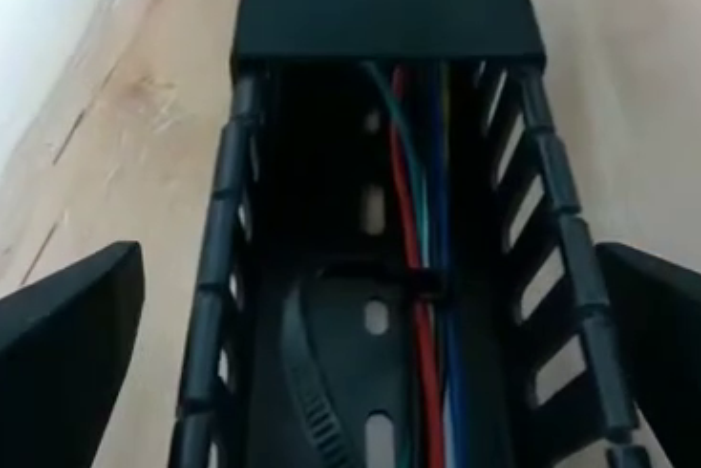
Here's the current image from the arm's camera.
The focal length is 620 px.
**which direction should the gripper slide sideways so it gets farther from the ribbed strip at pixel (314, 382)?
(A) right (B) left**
A

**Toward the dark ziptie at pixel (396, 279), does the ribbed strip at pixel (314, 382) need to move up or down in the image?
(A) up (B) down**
A

